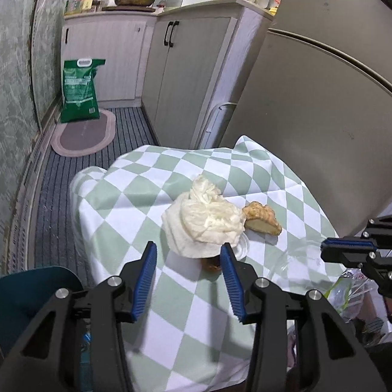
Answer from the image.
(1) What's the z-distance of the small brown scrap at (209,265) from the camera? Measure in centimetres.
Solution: around 13.5cm
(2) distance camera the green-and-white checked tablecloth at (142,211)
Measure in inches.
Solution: around 6.1in
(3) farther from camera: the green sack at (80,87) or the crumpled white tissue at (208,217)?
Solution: the green sack
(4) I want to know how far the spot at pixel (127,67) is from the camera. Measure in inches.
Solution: around 37.2in
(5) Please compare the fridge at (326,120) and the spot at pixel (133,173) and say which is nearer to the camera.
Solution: the spot at pixel (133,173)
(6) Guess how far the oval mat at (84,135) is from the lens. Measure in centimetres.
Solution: around 87.5cm
